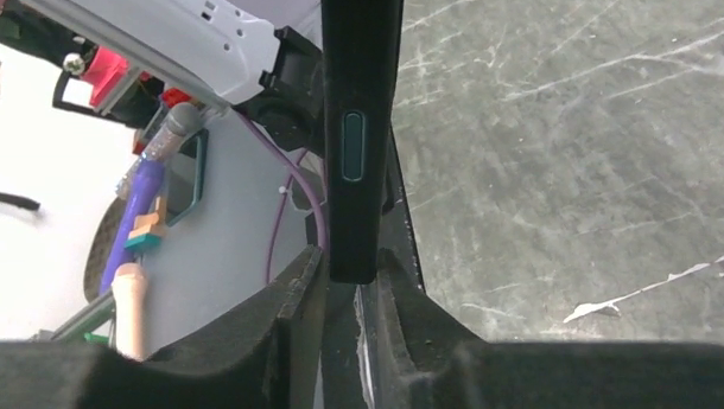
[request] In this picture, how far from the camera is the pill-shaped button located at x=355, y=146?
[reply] 0.096 m
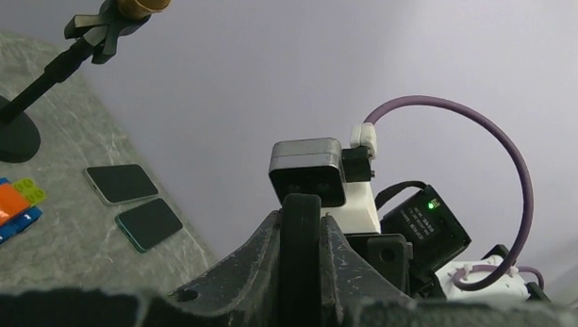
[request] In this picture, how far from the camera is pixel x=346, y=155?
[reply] 0.234 m
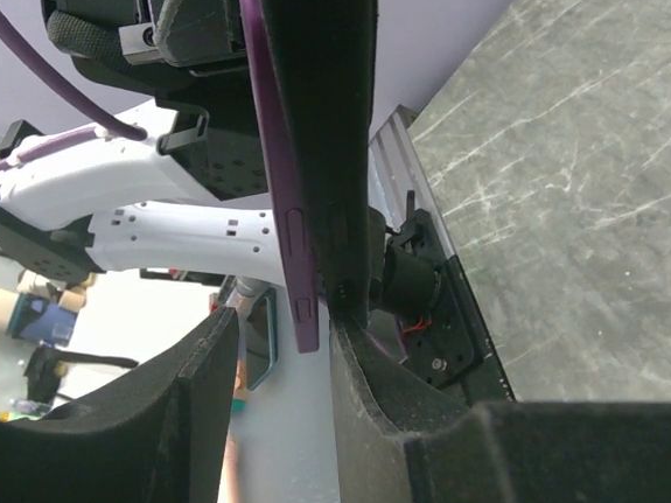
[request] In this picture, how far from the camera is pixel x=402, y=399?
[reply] 0.080 m
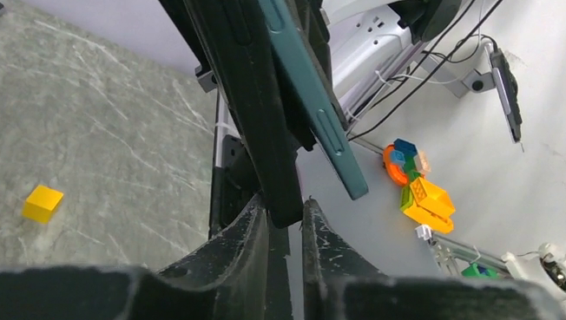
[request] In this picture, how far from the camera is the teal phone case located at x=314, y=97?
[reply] 0.102 m
